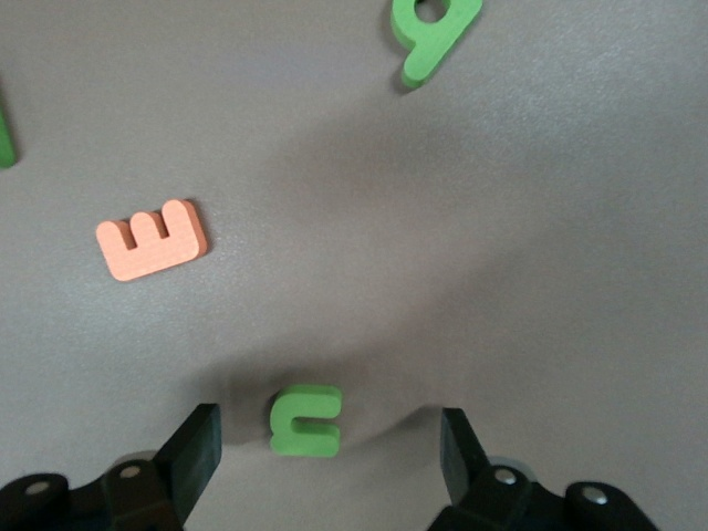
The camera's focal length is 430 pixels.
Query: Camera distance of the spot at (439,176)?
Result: about 14.5 centimeters
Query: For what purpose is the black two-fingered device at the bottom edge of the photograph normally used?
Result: Grasping and holding objects.
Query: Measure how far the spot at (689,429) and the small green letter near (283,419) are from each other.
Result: about 15.0 centimeters
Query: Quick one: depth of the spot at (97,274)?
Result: about 14.8 centimeters
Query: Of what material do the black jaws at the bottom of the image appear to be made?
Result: Plastic or metal, fastened with metal screws.
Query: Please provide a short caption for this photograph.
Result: Colourful letter-shaped pieces lie scattered on a plain grey surface in front of a black gripper.
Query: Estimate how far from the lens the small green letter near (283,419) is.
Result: about 14.9 centimeters
